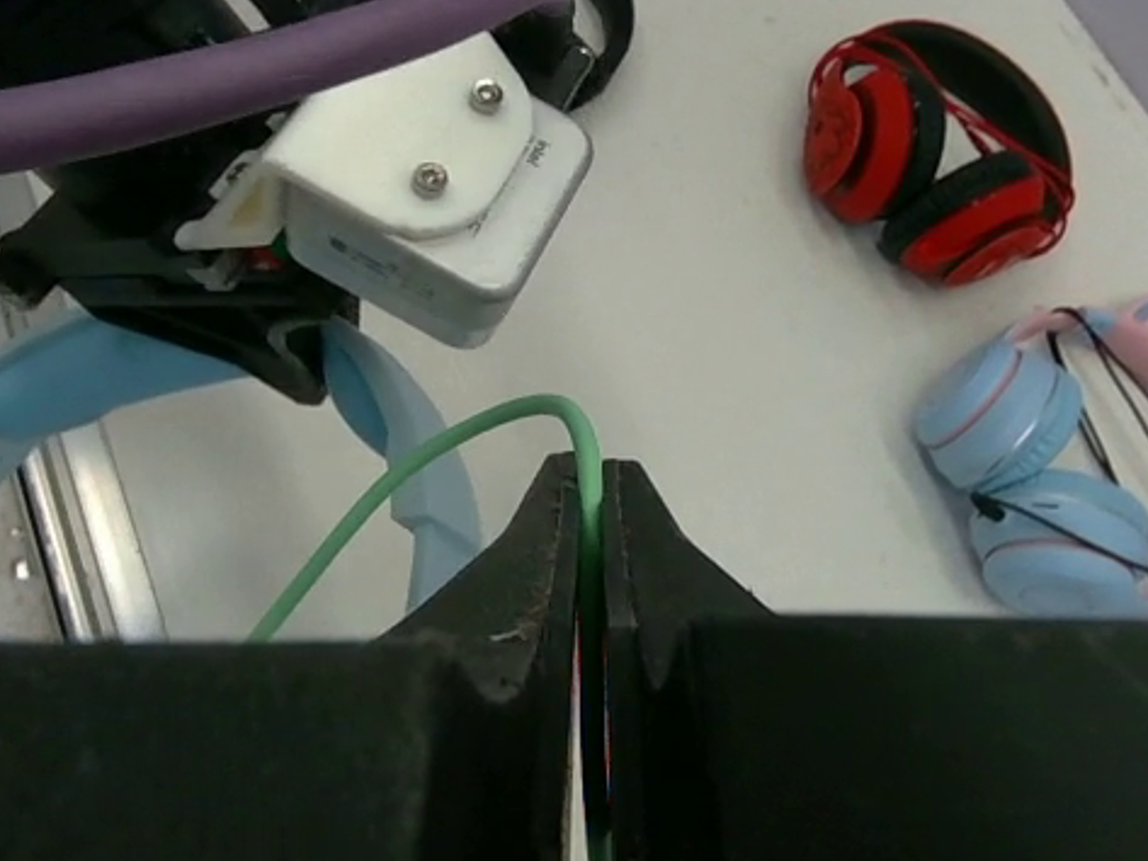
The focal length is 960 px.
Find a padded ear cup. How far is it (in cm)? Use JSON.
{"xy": [996, 423], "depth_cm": 46.2}
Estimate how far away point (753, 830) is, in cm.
3.1
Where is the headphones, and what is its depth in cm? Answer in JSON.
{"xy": [887, 90], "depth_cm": 52.0}
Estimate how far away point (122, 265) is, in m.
0.206
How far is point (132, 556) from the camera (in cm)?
42.4
